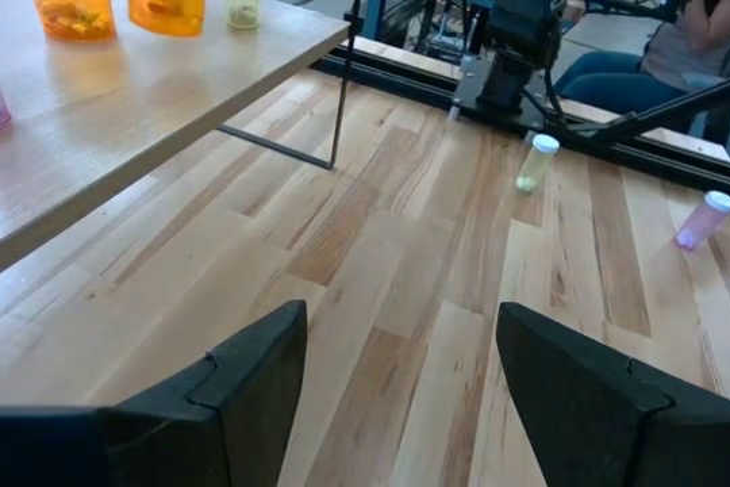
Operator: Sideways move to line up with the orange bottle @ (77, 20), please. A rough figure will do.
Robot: 19 centimetres left
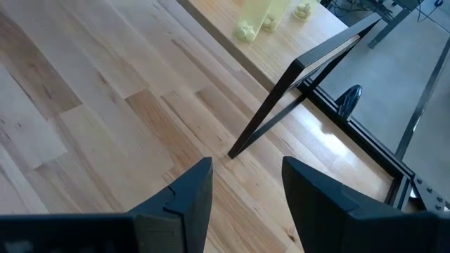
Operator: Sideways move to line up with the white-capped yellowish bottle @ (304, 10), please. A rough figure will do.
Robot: 8 centimetres right
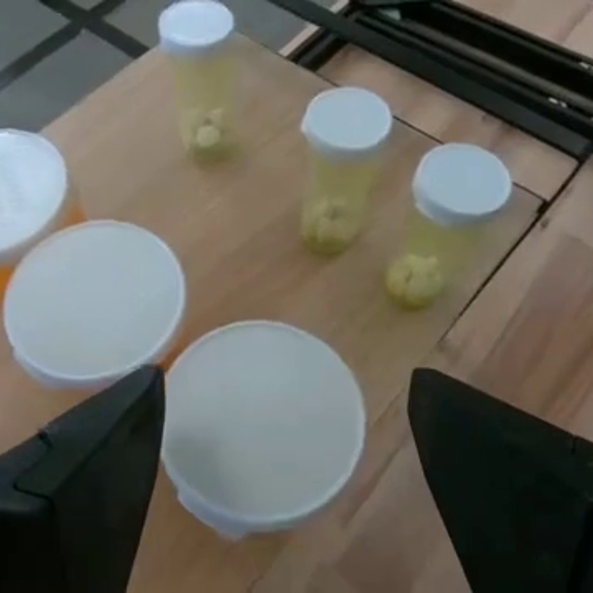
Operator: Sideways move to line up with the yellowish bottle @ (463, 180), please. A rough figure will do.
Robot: 5 centimetres right
